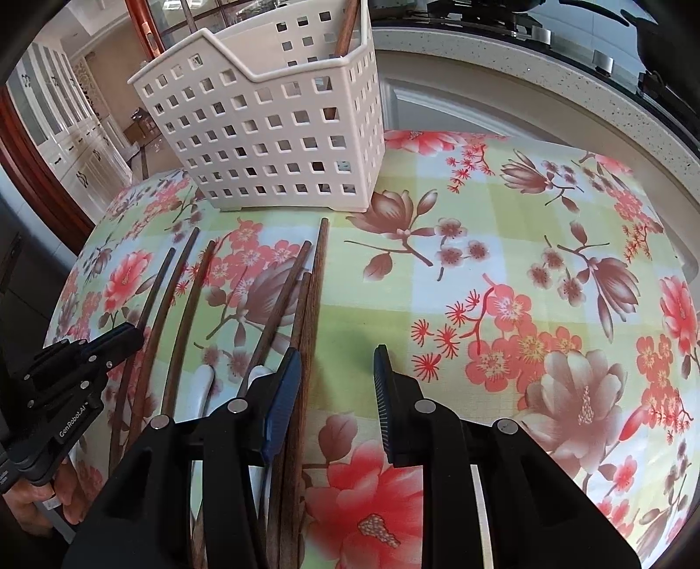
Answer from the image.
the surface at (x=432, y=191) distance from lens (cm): 18.3
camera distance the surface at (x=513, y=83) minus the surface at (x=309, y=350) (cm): 8.1
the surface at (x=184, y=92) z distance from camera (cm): 10.6
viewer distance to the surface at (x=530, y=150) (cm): 19.8
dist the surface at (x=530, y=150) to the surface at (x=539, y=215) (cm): 10.0
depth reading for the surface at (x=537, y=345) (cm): 11.7
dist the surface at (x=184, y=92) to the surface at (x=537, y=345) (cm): 24.9
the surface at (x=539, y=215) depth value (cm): 15.8
